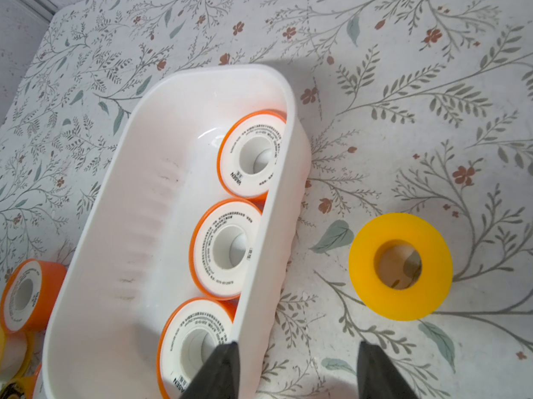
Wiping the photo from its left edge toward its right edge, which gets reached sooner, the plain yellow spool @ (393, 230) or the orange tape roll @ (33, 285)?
The orange tape roll
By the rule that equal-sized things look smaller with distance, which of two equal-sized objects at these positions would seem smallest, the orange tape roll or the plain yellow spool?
The orange tape roll
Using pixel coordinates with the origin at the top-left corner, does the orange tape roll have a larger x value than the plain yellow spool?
No
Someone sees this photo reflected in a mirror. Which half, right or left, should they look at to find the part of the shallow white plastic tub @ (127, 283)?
Right
